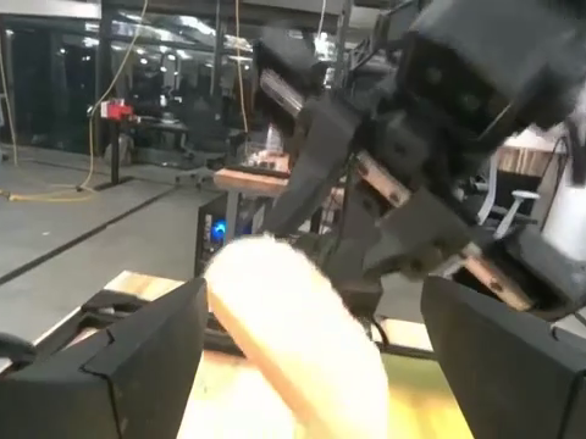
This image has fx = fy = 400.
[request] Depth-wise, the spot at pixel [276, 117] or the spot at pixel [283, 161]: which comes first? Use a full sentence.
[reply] In this photo, of the spot at pixel [276, 117] and the spot at pixel [283, 161], the one closer to the camera is the spot at pixel [276, 117].
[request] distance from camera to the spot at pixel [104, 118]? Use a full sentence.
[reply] The distance between the lens and the spot at pixel [104, 118] is 4.12 m.
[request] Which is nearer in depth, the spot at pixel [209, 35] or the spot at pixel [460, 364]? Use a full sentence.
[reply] Between the spot at pixel [460, 364] and the spot at pixel [209, 35], the nearer to the camera turns out to be the spot at pixel [460, 364].
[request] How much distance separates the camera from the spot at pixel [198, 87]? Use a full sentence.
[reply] As far as I can tell, the spot at pixel [198, 87] is 4.34 m from the camera.
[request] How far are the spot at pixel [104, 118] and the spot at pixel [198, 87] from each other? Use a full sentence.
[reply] The vector from the spot at pixel [104, 118] to the spot at pixel [198, 87] has a length of 1.05 m.
